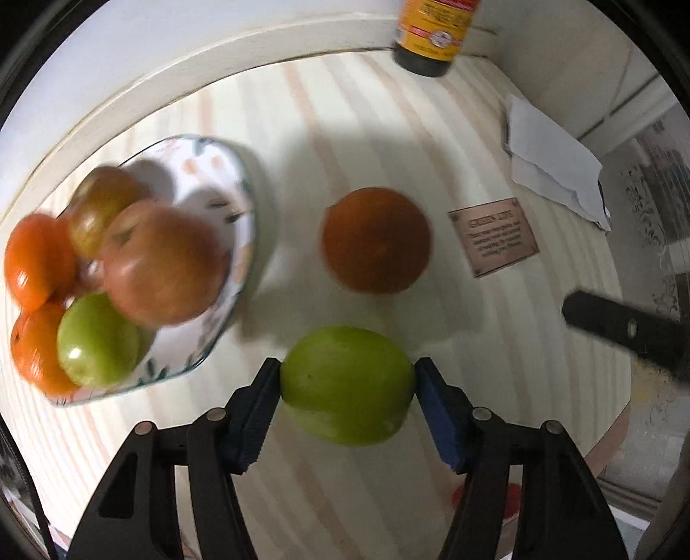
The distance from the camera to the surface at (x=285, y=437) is 139 mm.
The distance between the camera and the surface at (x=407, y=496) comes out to 138 mm.
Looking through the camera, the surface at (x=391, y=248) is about 108 mm away.
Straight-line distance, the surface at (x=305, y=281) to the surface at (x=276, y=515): 164 mm.
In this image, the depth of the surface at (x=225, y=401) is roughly 138 mm.
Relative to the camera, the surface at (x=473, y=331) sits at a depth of 155 mm.
